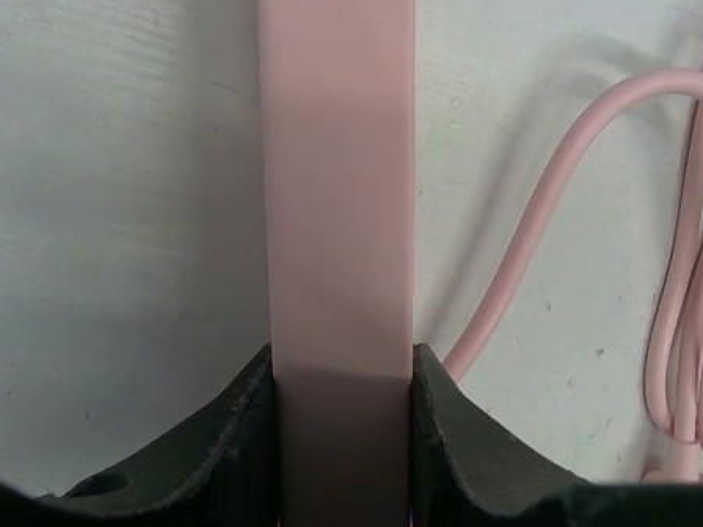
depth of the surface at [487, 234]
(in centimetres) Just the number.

17.8

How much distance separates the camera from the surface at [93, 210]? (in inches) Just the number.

5.3

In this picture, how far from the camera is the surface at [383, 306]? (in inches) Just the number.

4.4

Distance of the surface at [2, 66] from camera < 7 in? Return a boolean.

True

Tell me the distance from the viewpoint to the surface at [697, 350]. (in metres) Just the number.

0.220

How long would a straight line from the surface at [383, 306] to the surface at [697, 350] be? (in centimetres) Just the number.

16.5

